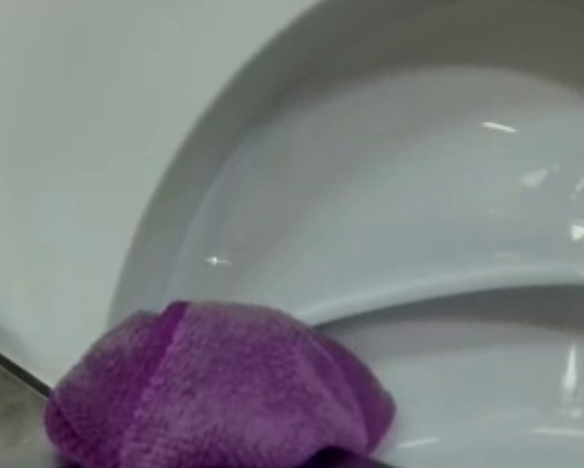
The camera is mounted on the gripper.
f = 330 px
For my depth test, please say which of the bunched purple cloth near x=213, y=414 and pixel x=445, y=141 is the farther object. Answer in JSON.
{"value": "pixel x=445, y=141"}
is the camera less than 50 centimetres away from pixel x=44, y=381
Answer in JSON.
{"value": false}
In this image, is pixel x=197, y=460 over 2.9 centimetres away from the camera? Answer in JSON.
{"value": true}
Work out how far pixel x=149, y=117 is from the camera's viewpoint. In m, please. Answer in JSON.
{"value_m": 0.479}
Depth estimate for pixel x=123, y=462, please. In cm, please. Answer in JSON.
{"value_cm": 5.6}
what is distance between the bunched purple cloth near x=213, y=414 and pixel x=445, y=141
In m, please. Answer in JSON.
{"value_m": 0.132}
